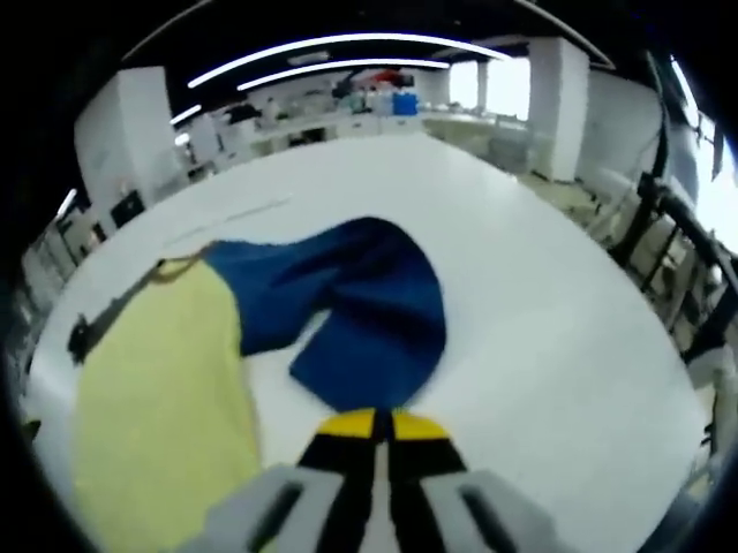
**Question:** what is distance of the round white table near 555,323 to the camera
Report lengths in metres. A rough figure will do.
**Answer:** I'd estimate 0.17 metres.

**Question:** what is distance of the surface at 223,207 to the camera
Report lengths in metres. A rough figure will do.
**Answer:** I'd estimate 0.41 metres.

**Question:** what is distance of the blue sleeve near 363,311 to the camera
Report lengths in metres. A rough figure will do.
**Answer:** I'd estimate 0.18 metres.

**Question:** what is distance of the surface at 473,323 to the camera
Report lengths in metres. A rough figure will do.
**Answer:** I'd estimate 0.18 metres.

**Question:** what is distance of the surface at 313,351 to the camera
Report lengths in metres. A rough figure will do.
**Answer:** I'd estimate 0.16 metres.

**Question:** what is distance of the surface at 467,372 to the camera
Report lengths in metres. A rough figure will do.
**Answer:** I'd estimate 0.15 metres.

